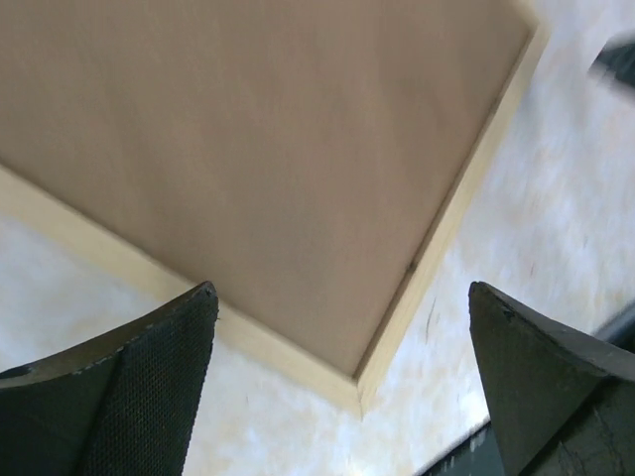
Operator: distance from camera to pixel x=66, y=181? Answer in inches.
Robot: About 7.9 inches.
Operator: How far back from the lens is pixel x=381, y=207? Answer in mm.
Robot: About 277 millimeters.
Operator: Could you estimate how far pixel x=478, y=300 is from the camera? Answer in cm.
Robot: About 13.4 centimeters.
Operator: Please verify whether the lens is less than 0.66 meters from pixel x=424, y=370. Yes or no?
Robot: Yes.
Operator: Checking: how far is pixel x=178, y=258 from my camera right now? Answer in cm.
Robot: About 22.1 centimeters.
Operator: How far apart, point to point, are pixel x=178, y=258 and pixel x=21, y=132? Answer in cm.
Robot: About 8.6 centimeters.
